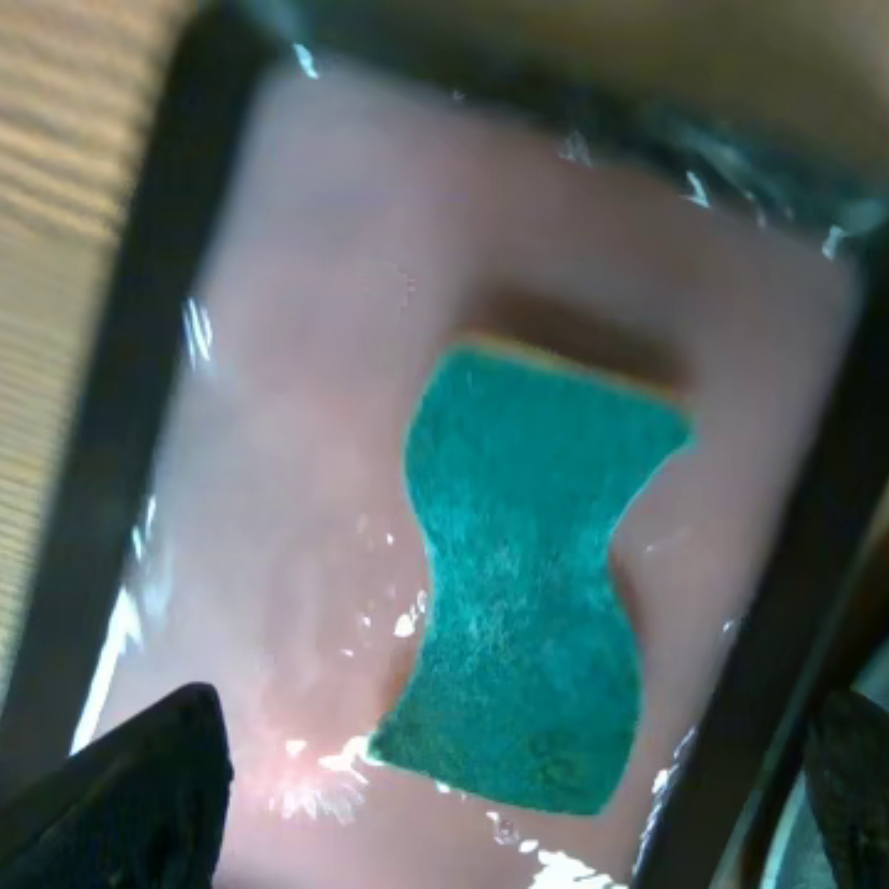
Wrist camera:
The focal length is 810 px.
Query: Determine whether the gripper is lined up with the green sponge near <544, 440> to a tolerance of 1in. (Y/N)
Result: Y
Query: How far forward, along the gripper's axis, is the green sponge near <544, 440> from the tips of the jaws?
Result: 0.106m
